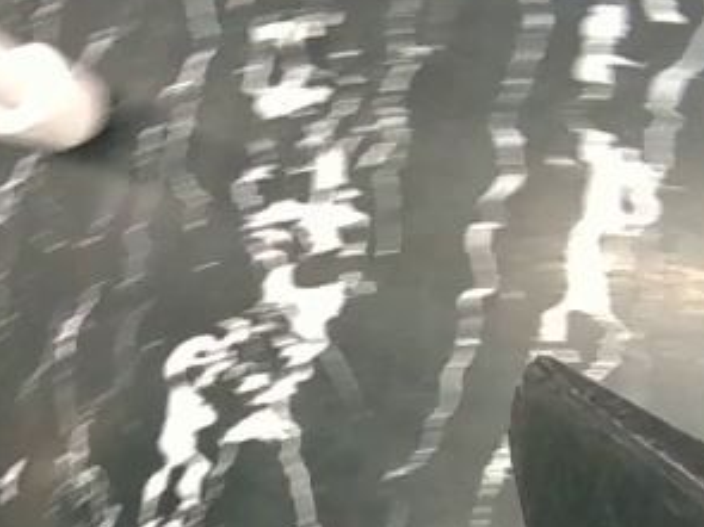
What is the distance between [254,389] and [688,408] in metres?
0.154

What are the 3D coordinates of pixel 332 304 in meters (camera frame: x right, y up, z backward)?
(-0.008, -0.015, -0.393)

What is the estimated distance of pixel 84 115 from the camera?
0.404m

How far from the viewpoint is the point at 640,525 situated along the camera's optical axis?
0.107 metres

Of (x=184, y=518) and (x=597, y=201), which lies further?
(x=184, y=518)

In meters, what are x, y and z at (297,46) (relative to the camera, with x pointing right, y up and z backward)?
(-0.023, 0.086, -0.411)

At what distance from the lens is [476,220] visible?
38.2 centimetres

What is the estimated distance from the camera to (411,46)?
0.397m

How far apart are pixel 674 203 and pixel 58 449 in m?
0.255

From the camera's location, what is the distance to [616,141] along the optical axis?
37.2cm

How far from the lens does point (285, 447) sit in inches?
15.42

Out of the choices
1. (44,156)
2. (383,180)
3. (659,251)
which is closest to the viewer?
(659,251)

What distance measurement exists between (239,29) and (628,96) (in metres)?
0.153

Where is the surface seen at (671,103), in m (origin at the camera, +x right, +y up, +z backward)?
(0.108, 0.055, -0.368)

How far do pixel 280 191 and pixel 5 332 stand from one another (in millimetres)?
137

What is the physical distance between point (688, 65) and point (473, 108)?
0.242ft

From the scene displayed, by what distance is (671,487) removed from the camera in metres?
0.100

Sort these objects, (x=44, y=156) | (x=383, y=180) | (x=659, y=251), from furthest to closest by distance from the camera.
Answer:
(x=44, y=156) → (x=383, y=180) → (x=659, y=251)

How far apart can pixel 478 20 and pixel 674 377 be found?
0.145m

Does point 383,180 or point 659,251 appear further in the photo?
point 383,180

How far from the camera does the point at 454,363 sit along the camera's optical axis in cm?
37.8

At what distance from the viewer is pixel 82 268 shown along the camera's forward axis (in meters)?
0.426

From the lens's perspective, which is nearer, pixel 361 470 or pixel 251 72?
pixel 361 470
